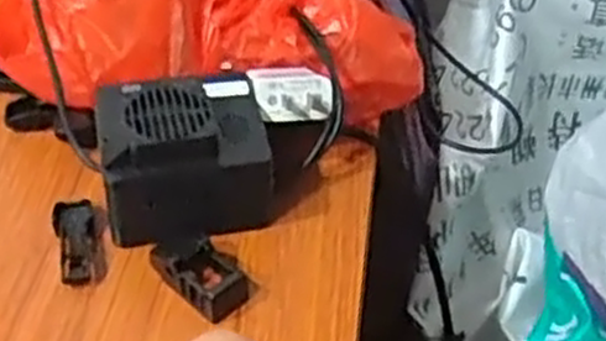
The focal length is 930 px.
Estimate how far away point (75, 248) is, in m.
0.429
